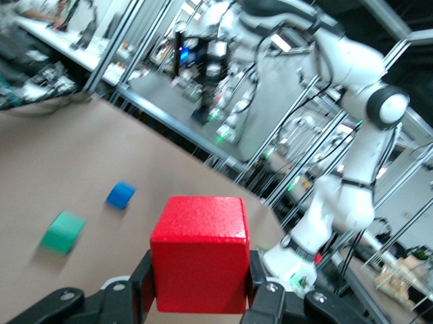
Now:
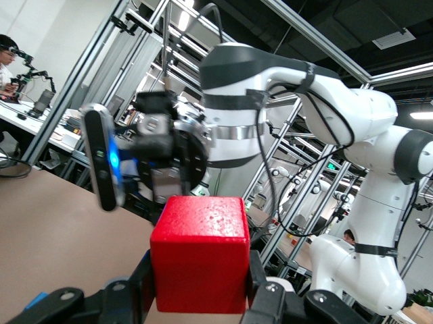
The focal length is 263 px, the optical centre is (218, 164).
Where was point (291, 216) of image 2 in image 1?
[305, 161]
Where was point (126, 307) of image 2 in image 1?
on the gripper
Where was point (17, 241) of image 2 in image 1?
[94, 149]
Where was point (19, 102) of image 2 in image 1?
[67, 31]
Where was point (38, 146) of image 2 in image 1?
[97, 77]
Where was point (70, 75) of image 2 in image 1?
[124, 15]
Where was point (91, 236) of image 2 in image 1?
[140, 154]
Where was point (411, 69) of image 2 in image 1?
out of view
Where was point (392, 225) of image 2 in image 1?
[371, 166]
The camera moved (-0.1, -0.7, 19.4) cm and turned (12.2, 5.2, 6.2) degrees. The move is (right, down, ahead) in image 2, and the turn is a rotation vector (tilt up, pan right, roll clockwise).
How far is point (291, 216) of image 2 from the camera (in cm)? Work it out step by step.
Same point in image 1: (305, 161)
Lens distortion: small
With the camera's turn undone = (305, 161) rotated by (-12.2, -5.2, -6.2) degrees = (283, 209)
Disparity in x = 283 - 291 = -8 px, too small to triangulate
Estimated depth ≈ 143.3 cm
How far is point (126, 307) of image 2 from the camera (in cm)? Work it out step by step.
Same point in image 1: it moves with the camera, so can't triangulate
Estimated depth ≈ 9.5 cm
